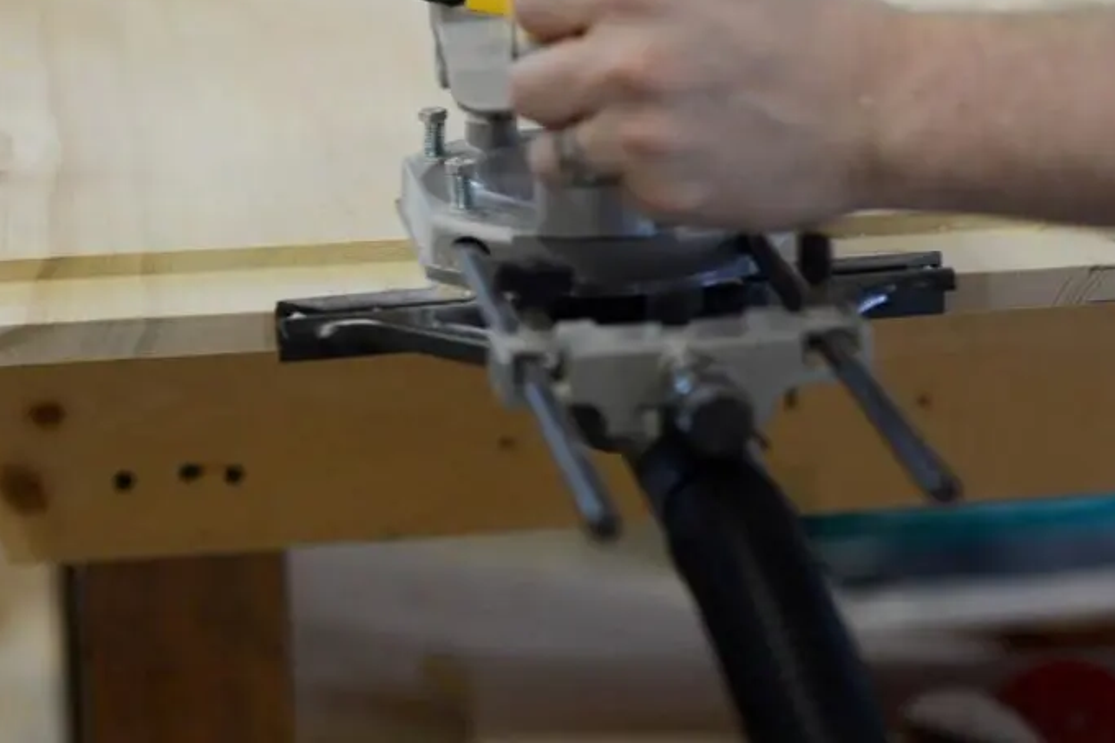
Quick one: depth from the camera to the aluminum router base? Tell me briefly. I'd say 106.0 centimetres.
